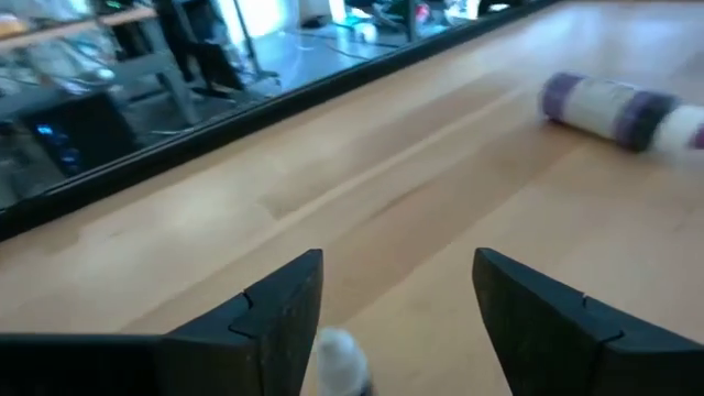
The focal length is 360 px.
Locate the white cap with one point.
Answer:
[339,363]

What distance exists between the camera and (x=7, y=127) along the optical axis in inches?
91.93

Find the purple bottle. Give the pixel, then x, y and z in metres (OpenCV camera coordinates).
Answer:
(616, 110), at (0.167, -0.058, 0.225)

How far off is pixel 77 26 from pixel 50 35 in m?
0.162

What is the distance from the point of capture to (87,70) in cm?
267.3

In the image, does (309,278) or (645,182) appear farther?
(645,182)

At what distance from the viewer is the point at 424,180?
241 mm

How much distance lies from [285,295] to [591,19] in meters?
0.605

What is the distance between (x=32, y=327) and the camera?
19.0 centimetres

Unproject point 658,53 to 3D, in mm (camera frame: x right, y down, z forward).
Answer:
(306, -150, 356)

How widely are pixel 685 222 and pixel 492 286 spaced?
0.157 meters

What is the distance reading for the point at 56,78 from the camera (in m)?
2.824

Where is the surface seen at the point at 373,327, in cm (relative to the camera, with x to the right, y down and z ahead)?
(0.8, 5.5, 15.7)

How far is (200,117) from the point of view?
278.4 cm

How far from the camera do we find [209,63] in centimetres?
276.9

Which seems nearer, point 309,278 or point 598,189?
point 309,278

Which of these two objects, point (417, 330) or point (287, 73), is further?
point (287, 73)

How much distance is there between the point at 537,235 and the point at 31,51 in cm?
384.1

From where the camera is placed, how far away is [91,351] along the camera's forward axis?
1.38 inches
